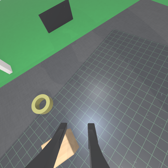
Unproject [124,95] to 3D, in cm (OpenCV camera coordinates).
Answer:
(10.7, 2.9, 22.1)

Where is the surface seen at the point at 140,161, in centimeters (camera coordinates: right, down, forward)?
(11.1, 15.3, 16.7)

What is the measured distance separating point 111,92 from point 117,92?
0.056 ft

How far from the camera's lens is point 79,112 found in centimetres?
22.1

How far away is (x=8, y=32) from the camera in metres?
1.86

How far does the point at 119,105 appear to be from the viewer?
0.700ft

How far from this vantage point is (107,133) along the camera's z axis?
7.62 inches

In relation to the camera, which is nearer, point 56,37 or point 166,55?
point 166,55

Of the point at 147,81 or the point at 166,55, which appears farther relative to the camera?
the point at 166,55

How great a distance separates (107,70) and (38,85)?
224 millimetres

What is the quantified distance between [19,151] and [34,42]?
1850mm

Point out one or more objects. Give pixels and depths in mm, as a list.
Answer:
- block (65, 147): 153 mm

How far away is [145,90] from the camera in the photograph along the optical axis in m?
0.22

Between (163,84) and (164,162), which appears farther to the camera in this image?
(163,84)

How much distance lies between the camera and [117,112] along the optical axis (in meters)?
0.21

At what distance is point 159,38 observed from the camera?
27.9 centimetres

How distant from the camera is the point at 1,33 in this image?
189.2 centimetres

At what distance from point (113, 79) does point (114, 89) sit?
1.23 inches
